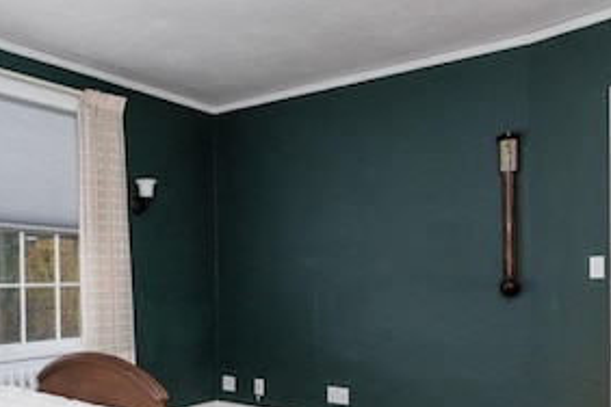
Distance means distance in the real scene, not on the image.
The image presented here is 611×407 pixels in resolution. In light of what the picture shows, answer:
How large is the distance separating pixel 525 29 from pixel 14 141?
305 centimetres

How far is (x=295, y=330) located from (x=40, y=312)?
192 centimetres

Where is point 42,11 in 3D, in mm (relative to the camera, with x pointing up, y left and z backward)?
(1005, 1405, -3176)

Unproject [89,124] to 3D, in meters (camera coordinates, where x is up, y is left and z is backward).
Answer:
(0.51, 1.43, -3.91)

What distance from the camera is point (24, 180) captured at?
3.54 m

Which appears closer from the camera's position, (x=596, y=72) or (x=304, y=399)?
(x=596, y=72)

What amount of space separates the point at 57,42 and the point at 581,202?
10.3 ft

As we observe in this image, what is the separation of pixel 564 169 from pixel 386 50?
50.0 inches

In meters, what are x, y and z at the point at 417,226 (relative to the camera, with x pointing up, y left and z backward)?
(-0.18, -0.71, -4.24)

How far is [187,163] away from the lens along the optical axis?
485 centimetres

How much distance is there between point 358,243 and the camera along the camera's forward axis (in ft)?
14.6

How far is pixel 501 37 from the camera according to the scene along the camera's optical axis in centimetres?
400

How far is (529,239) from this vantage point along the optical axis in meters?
3.84

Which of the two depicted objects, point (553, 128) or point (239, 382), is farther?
point (239, 382)

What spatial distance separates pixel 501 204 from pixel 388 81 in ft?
3.81

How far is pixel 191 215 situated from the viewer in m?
4.83

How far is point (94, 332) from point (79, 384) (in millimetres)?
1201

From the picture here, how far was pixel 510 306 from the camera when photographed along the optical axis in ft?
12.6

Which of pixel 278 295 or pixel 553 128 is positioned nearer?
pixel 553 128

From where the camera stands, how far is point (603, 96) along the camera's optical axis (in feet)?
12.0

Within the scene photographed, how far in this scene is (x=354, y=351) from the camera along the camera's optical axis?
435 cm
